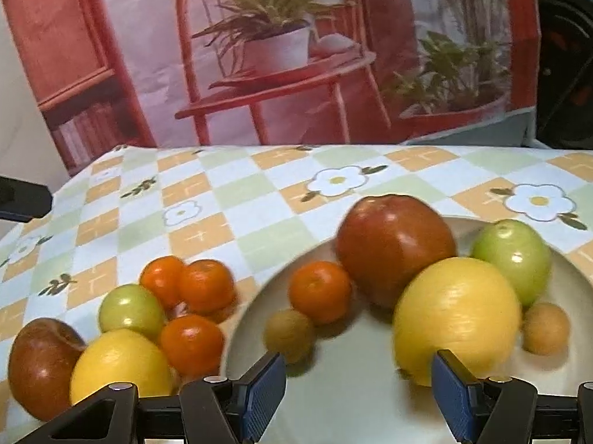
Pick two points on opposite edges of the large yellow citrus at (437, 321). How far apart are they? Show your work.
True size ≈ 5.8 cm
Edge pixels: (392, 329), (520, 309)
Size in pixels = √((520 - 392)² + (329 - 309)²) = 130 px
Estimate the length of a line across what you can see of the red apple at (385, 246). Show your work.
True size ≈ 5.8 cm
Edge pixels: (350, 278), (430, 207)
Size in pixels = √((430 - 350)² + (278 - 207)²) = 107 px
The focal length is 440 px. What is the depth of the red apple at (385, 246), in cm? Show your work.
Distance from the camera = focal length · true size / size in pixels = 440 · 5.8 / 107 = 23.9 cm
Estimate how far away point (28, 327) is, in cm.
20.8
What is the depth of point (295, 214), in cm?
36.4
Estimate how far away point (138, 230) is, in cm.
39.4
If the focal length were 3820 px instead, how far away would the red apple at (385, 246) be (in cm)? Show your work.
Distance from the camera = focal length · true size / size in pixels = 3820 · 5.8 / 107 = 207.1 cm
